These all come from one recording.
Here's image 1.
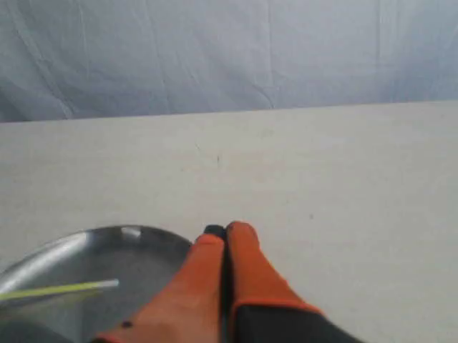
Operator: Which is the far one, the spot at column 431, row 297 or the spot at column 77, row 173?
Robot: the spot at column 77, row 173
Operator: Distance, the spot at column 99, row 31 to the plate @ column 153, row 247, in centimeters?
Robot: 54.9 centimetres
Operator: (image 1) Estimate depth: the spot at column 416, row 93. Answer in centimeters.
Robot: 76.2 centimetres
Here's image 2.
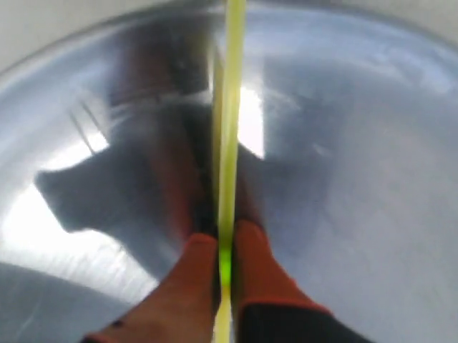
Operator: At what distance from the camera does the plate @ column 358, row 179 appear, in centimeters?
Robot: 12.5 centimetres
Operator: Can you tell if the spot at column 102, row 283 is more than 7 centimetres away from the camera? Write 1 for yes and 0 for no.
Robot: 1
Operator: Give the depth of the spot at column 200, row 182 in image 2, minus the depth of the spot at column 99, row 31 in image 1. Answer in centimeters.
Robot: -63.3 centimetres
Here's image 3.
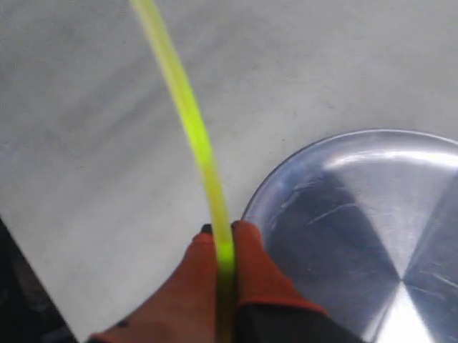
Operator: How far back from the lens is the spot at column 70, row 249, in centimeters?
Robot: 34.8 centimetres
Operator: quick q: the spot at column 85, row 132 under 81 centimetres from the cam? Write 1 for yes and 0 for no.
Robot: 1
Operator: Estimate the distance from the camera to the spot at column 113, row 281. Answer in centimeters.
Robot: 32.4 centimetres
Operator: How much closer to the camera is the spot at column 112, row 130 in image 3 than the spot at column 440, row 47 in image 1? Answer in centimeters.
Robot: 30.5 centimetres
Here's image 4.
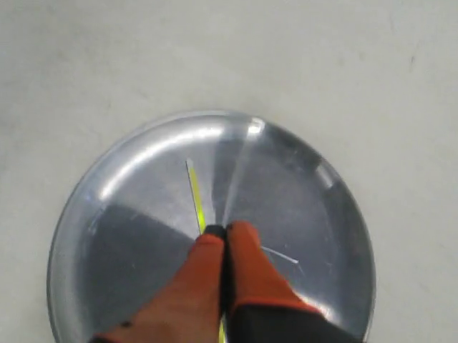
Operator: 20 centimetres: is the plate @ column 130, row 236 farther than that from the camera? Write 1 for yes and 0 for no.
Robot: 1
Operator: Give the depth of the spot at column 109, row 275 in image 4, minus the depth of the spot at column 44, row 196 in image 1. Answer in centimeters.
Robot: -20.8 centimetres
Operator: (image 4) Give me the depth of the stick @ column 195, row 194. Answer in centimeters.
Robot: 32.3 centimetres
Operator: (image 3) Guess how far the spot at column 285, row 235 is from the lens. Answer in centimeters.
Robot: 30.9 centimetres
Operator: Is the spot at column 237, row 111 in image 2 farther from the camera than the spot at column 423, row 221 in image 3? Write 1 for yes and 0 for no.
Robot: 0
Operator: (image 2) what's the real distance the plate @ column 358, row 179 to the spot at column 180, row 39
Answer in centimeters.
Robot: 7.6 centimetres
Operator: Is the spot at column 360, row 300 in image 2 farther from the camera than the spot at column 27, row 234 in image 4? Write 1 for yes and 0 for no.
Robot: 0
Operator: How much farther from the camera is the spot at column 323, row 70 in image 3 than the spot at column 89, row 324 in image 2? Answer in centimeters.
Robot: 25.4 centimetres
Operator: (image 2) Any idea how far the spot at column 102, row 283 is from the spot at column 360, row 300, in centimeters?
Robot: 9.8 centimetres
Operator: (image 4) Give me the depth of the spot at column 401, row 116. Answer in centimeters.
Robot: 37.1 centimetres
